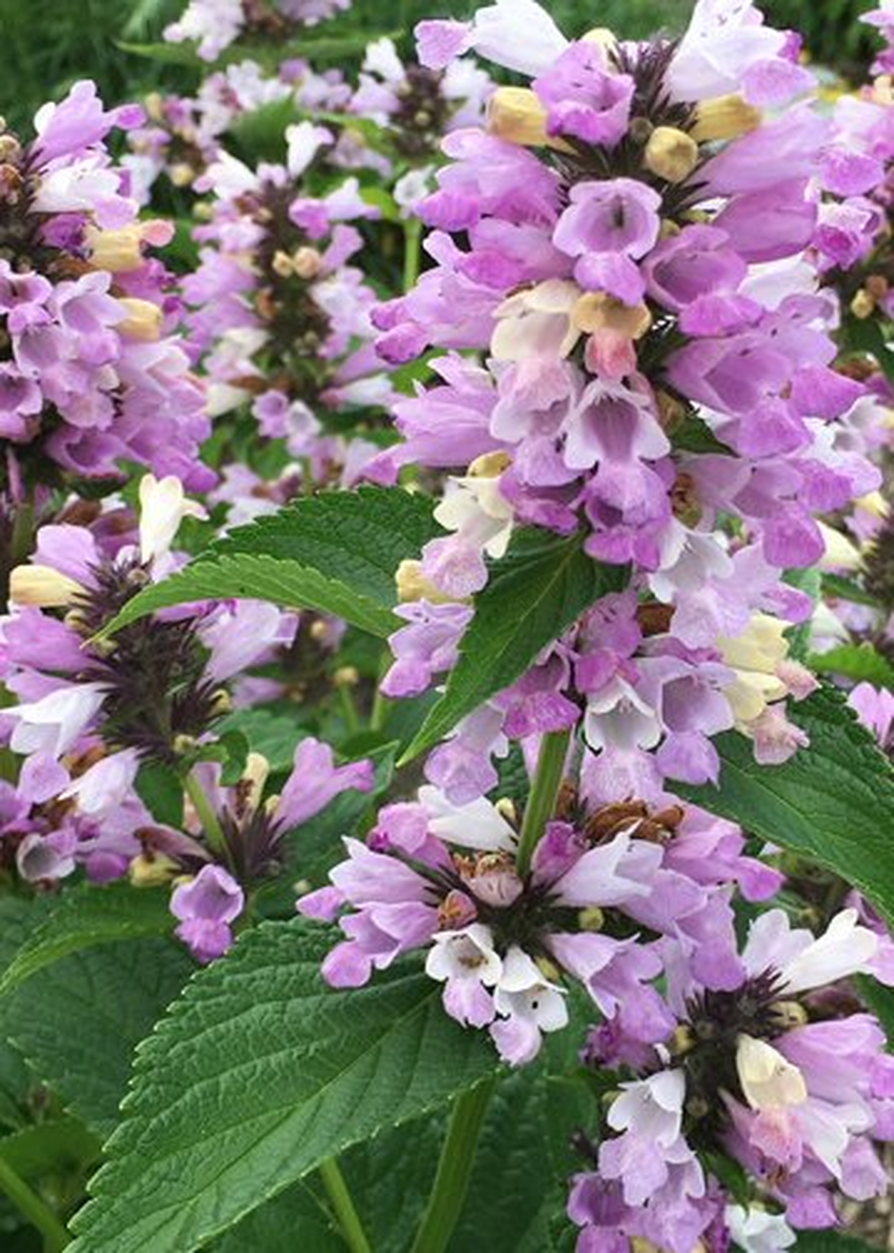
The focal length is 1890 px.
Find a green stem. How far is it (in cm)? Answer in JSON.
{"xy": [541, 795], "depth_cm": 36.5}
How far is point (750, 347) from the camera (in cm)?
30.6
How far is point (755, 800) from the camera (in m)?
0.342
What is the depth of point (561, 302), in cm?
30.1
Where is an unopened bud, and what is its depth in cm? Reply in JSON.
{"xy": [519, 118], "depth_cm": 30.6}
